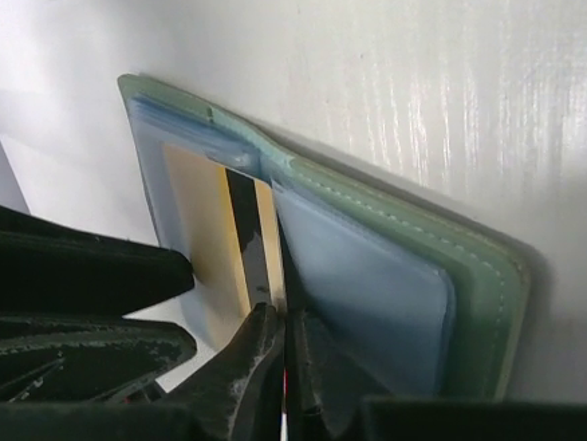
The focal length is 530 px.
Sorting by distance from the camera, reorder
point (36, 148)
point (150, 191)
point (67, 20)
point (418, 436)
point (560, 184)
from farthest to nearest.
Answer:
point (36, 148) → point (67, 20) → point (150, 191) → point (560, 184) → point (418, 436)

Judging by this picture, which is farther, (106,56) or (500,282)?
(106,56)

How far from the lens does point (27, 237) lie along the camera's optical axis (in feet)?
0.560

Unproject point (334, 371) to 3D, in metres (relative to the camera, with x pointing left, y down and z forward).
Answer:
(-0.007, 0.027, 0.091)

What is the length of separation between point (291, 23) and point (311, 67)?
10 mm

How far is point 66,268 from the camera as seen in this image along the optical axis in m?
0.178

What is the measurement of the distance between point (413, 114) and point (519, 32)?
2.4 centimetres

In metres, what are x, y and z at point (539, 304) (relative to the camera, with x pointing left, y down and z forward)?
(-0.041, 0.014, 0.086)

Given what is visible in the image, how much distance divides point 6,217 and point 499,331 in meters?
0.156

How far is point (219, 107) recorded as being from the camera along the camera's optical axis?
0.487ft

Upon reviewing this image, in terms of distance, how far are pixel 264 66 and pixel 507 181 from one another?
0.216 feet

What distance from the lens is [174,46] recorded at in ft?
0.524

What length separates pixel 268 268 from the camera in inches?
5.74

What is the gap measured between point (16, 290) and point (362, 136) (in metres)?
0.137

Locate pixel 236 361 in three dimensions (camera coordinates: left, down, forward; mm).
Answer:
(10, 26, 96)

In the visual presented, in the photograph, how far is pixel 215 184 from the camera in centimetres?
15.3

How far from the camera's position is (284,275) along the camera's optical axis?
0.139 meters

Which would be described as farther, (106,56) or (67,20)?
(67,20)

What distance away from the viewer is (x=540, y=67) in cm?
7.3

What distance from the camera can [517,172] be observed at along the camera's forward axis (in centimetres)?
8.1

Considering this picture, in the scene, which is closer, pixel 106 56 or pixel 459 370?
pixel 459 370

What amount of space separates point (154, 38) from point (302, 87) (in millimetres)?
74

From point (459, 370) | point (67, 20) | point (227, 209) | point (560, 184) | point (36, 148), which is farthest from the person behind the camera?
point (36, 148)
